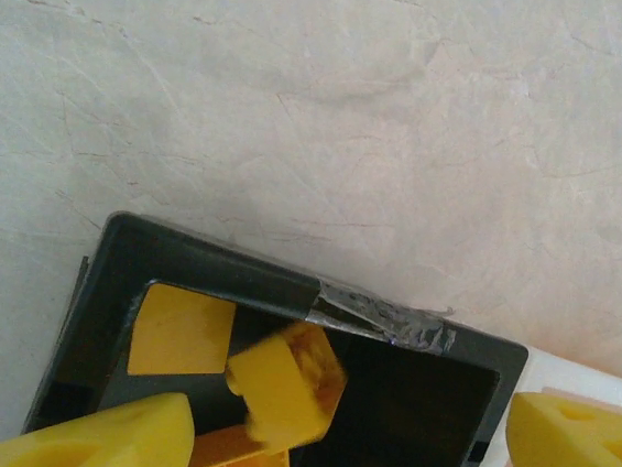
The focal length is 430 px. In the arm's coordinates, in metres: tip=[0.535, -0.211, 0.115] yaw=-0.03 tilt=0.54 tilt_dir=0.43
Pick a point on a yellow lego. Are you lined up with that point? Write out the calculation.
Yellow lego: pixel (290, 377)
Going straight down, the gripper lands at: (246, 305)
Gap right in the image ≈ 0.006 m
Gap up in the image ≈ -0.017 m
Image right, in the arm's axes = (cos(yaw), sin(yaw)) = (cos(-0.03), sin(-0.03)) = (1.000, -0.030)
Image up, in the arm's axes = (-sin(yaw), cos(yaw)) = (0.030, 1.000)
Move = gap right × image right + gap up × image up = 0.006 × (1.000, -0.030) + (-0.017) × (0.030, 1.000) = (0.005, -0.017) m
Goal = tip + move = (0.535, -0.211) + (0.005, -0.017) = (0.540, -0.228) m
Distance to move = √(0.005² + (-0.017)²) = 0.018 m
Lined up (within 0.02 m)? 0.018 < 0.02, so yes
